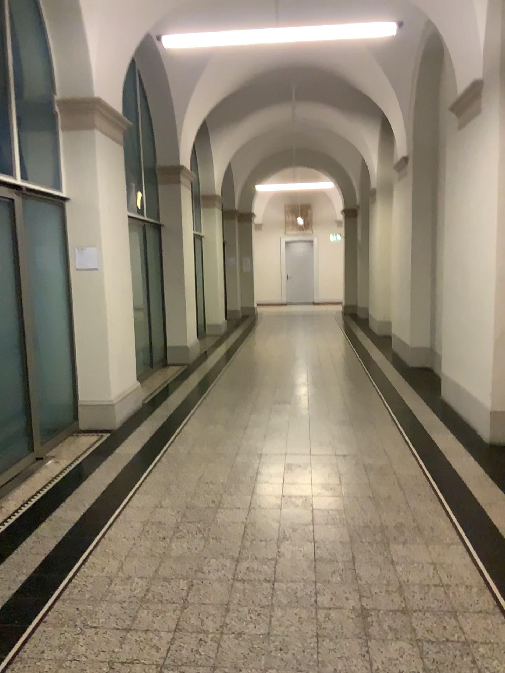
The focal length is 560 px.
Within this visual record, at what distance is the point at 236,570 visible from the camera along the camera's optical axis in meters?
2.81

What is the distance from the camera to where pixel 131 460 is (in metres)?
4.45

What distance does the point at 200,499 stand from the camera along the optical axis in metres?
3.66

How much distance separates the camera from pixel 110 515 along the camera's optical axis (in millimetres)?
3463

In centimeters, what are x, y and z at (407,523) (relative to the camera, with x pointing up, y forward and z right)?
(-112, 325, 91)

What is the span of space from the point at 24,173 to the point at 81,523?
275 centimetres

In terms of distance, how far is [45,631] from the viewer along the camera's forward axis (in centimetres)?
238

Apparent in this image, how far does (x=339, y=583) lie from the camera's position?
8.77ft

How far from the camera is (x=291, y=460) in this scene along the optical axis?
4348mm

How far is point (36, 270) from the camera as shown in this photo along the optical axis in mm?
4809

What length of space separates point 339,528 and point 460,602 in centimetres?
83

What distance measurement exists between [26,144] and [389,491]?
3.81 m

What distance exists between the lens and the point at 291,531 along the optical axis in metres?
3.20

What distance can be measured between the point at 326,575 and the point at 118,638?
1008 mm

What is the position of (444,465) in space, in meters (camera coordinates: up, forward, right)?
(-0.99, 4.08, 1.41)

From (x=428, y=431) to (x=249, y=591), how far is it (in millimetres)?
2732

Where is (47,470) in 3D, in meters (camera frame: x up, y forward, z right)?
(-1.06, 4.21, -1.53)
